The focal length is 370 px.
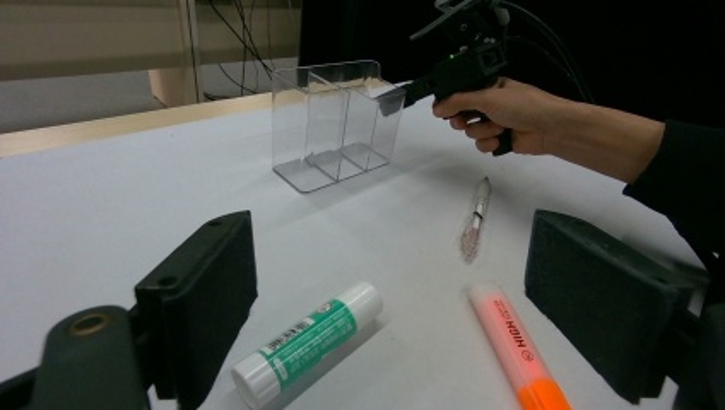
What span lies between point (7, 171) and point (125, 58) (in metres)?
1.426

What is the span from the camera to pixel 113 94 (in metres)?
1.989

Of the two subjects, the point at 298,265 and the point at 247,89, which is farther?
the point at 247,89

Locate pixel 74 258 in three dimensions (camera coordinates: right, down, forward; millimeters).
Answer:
(-200, 37, 255)

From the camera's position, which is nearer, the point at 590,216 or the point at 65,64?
the point at 590,216

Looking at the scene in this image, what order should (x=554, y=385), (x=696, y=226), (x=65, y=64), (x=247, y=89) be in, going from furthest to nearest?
(x=247, y=89), (x=65, y=64), (x=696, y=226), (x=554, y=385)

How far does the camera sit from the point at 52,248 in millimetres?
260

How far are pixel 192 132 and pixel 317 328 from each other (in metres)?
0.316

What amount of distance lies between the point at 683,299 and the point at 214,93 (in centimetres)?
228.2

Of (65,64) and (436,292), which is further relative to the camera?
(65,64)

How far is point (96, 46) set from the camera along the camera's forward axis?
4.555ft

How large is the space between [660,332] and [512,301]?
237mm

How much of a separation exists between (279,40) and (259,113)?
4.802 feet

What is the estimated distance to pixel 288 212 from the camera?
1.093 ft

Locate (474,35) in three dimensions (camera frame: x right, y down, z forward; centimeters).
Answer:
(10.6, -16.2, 35.1)

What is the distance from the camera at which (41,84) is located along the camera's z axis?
1960mm

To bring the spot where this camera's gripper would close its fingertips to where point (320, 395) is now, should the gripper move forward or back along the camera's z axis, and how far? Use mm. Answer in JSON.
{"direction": "forward", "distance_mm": 92}

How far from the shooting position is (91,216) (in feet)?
0.956

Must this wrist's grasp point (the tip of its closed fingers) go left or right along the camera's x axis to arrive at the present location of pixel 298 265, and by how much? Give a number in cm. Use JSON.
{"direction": "left", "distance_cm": 5.8}

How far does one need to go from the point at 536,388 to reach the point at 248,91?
211.9cm

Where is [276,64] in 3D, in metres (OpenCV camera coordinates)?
(-0.426, -0.698, 1.825)

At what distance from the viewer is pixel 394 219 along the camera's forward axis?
1.146ft

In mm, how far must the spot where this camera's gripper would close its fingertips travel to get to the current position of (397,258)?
197

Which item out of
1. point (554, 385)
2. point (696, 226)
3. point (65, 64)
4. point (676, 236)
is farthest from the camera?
point (65, 64)

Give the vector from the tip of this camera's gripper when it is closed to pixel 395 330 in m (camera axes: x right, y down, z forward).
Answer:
(0.013, 0.076, 0.134)

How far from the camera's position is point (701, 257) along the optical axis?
0.359 metres

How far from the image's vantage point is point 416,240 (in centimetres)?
32.9
